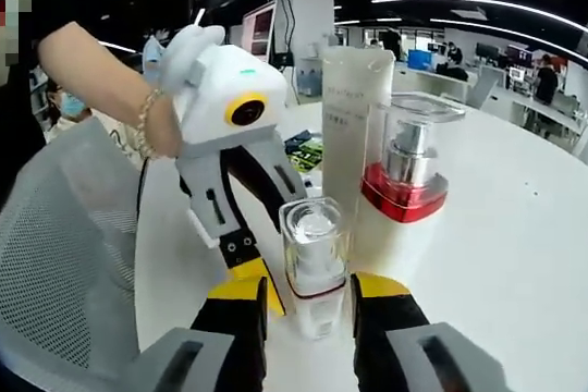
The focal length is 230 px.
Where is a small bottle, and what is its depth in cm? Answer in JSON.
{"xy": [314, 230], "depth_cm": 9.4}
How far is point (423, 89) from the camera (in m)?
2.315
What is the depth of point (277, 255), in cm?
22.9
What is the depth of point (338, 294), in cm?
10.9
